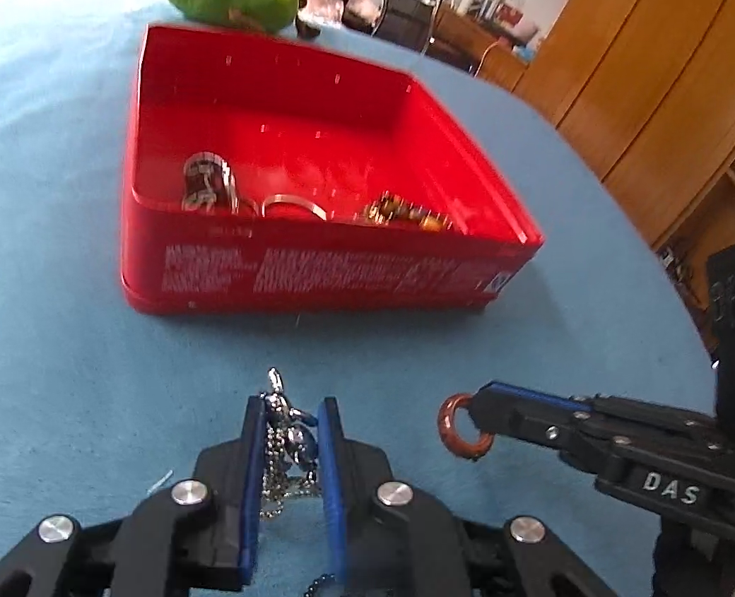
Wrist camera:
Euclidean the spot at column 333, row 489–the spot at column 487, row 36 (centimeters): 263.7
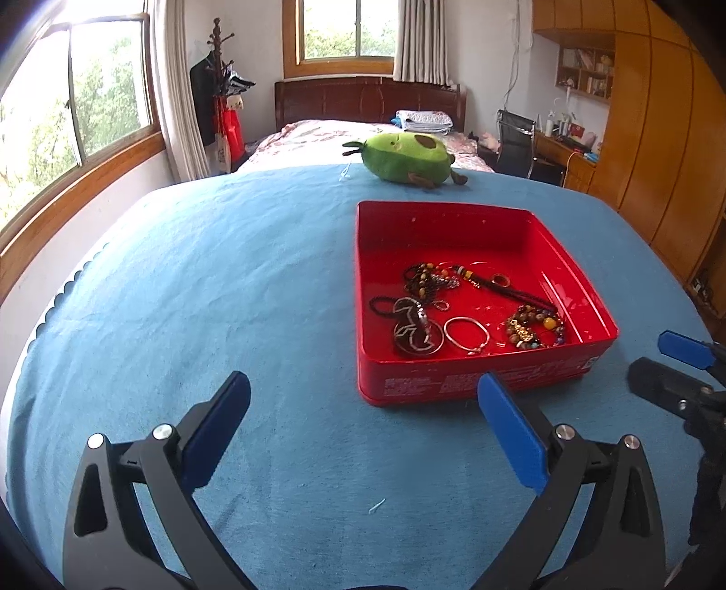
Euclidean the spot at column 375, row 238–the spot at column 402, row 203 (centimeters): 5.8
